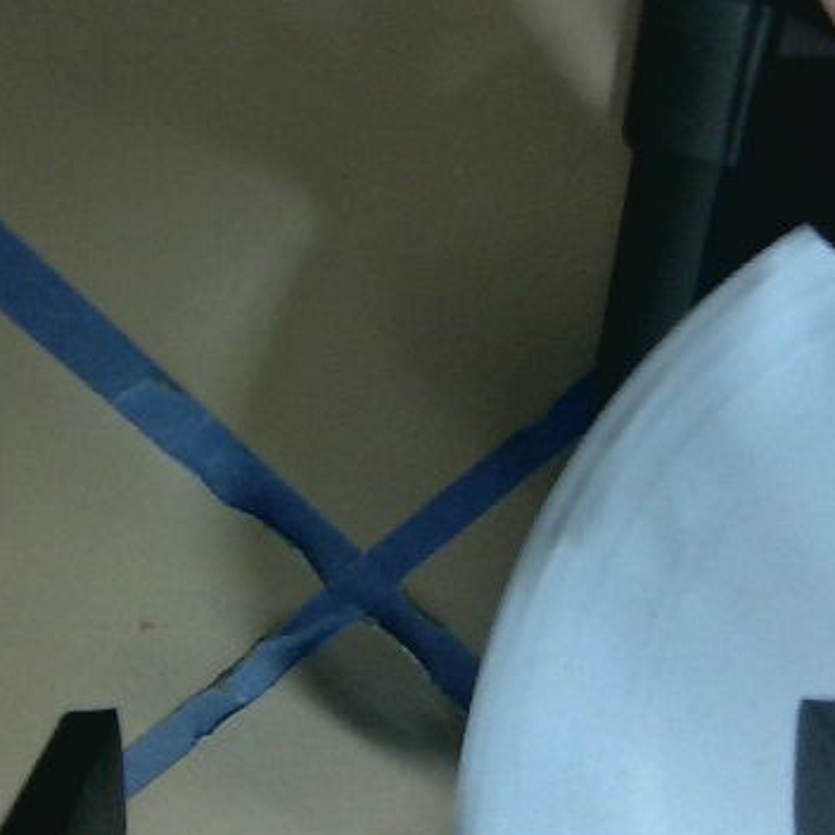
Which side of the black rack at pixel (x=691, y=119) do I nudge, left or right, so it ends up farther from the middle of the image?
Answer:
left
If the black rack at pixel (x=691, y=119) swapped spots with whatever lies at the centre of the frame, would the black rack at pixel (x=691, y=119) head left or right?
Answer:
left
